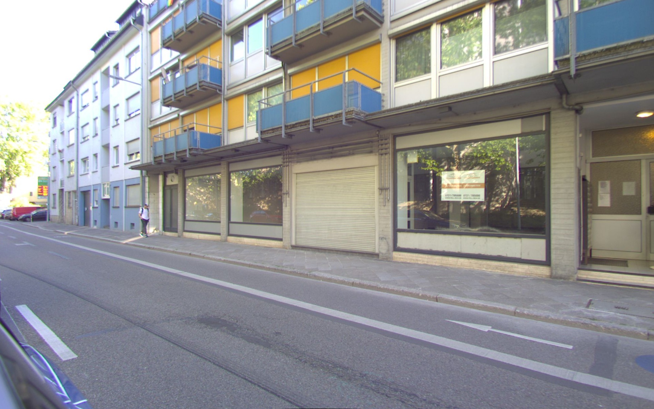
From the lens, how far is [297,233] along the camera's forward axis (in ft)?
38.4

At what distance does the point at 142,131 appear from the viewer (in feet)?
65.6

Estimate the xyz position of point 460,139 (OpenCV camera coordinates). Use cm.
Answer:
(329, -146, 809)

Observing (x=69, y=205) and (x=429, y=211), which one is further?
(x=69, y=205)

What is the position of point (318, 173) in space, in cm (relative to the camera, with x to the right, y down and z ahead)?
(-12, -95, 1110)

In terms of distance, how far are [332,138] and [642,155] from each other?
7.55 m

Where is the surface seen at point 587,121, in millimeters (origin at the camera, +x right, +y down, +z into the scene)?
(6059, -1808, 7748)

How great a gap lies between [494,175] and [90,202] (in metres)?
31.0

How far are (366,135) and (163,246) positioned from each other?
31.3 feet

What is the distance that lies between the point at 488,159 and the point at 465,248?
7.05 m

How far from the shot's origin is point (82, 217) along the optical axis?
30.1 meters

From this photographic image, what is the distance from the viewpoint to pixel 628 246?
7873 mm

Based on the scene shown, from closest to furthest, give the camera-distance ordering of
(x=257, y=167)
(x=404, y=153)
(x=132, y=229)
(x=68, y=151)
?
(x=404, y=153), (x=257, y=167), (x=132, y=229), (x=68, y=151)

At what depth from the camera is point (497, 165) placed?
15.5m

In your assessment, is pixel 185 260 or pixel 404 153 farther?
pixel 185 260

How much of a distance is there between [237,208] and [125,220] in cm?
1190

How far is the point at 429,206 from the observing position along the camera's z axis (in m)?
19.2

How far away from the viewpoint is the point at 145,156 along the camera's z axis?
19999 millimetres

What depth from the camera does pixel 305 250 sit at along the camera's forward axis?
11438 millimetres

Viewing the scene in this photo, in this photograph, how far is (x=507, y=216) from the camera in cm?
1919

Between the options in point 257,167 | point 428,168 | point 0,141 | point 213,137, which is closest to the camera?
point 257,167

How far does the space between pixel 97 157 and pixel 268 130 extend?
23.6 metres

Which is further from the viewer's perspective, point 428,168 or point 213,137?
point 428,168
